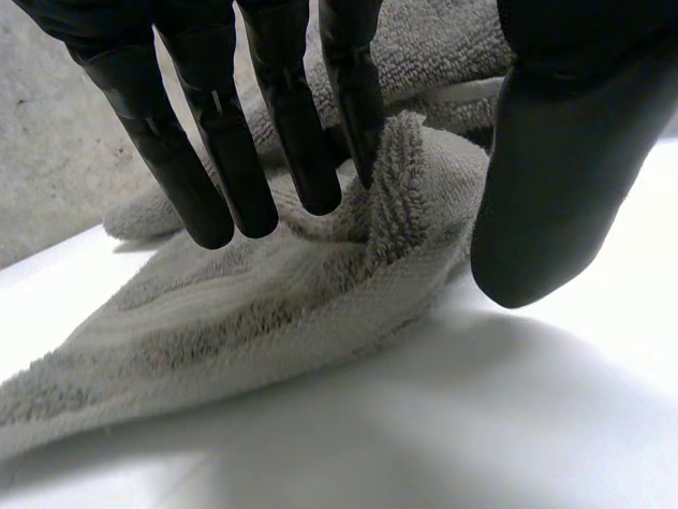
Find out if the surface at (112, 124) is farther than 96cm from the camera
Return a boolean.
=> False
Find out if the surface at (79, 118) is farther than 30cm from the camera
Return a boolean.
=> True
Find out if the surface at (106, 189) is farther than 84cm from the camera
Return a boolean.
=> False
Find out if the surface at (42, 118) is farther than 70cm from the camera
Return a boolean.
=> False
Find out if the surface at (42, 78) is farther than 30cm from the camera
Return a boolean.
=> True
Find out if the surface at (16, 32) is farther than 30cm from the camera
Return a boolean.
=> True
